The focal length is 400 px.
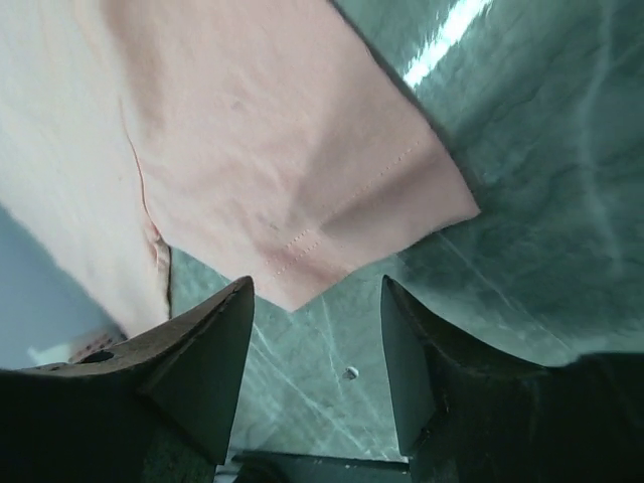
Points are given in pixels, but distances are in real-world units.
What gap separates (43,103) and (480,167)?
0.307 meters

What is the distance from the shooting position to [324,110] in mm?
128

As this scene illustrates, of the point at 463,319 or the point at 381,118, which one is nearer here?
the point at 381,118

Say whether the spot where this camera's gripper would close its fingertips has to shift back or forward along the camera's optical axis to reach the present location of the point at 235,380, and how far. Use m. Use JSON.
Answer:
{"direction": "back", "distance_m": 0.026}

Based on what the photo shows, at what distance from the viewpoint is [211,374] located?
0.325 ft

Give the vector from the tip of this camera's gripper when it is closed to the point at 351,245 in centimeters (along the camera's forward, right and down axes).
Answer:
(0.6, 1.4, -1.6)

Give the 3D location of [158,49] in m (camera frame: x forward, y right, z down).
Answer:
(0.156, -0.068, -0.076)

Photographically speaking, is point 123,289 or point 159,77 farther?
point 123,289

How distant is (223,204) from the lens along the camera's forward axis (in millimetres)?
191

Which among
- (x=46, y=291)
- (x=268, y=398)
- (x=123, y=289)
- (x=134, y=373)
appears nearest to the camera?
(x=134, y=373)

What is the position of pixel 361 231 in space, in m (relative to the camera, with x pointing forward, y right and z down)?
(0.149, 0.012, -0.003)

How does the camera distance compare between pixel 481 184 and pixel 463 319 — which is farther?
pixel 463 319

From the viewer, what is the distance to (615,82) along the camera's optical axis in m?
0.080

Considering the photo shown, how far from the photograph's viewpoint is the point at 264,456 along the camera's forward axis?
0.496m

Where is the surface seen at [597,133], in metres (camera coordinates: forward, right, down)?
(0.087, 0.059, -0.024)

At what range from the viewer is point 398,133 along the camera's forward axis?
117 mm

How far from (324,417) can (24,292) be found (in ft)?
2.180

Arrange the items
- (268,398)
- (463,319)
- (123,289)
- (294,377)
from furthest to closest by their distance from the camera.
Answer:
(123,289)
(268,398)
(294,377)
(463,319)

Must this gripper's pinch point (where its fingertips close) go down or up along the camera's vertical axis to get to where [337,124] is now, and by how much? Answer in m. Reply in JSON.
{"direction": "up", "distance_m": 0.056}

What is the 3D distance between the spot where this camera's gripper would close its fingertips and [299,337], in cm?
10.0

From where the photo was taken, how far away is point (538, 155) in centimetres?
9.7

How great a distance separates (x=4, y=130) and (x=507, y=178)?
1.524 feet

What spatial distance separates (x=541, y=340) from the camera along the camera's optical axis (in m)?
0.129

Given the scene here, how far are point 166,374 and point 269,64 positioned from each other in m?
0.103

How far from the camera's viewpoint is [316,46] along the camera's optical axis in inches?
4.61

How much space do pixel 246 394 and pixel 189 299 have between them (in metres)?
0.125

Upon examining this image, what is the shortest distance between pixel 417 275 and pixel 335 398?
5.82 inches
